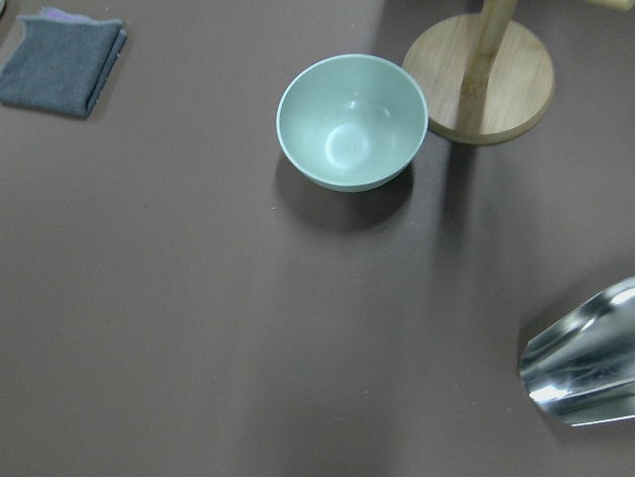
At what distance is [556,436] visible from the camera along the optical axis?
31.8 cm

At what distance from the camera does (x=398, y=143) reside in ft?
1.236

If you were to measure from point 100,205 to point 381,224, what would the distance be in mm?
245

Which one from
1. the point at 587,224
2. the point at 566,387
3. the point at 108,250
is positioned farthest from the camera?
the point at 108,250

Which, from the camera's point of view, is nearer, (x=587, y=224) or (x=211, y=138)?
(x=587, y=224)

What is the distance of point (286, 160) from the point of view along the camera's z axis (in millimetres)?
396

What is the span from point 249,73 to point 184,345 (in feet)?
0.812

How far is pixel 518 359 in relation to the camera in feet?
1.096

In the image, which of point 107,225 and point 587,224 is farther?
point 107,225

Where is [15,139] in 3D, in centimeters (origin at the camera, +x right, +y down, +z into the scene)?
(-28.5, -9.1, 43.0)

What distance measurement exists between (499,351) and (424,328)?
0.056 m

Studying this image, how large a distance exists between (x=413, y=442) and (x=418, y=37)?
0.337 m

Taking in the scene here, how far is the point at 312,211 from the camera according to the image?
381 mm

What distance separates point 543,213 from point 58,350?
0.404 m

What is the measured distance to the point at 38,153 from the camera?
423 millimetres

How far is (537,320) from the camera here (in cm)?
34.0

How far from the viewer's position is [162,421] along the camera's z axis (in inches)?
13.73

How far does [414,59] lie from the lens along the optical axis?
396 mm

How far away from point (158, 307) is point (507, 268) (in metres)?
0.278

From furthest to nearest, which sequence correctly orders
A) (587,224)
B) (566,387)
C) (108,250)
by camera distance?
(108,250) > (587,224) > (566,387)

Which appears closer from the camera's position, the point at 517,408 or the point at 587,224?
the point at 517,408

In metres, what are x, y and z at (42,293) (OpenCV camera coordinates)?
(-0.233, 0.048, 0.387)

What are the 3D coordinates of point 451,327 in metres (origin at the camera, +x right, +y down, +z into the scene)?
(0.100, 0.068, 0.345)
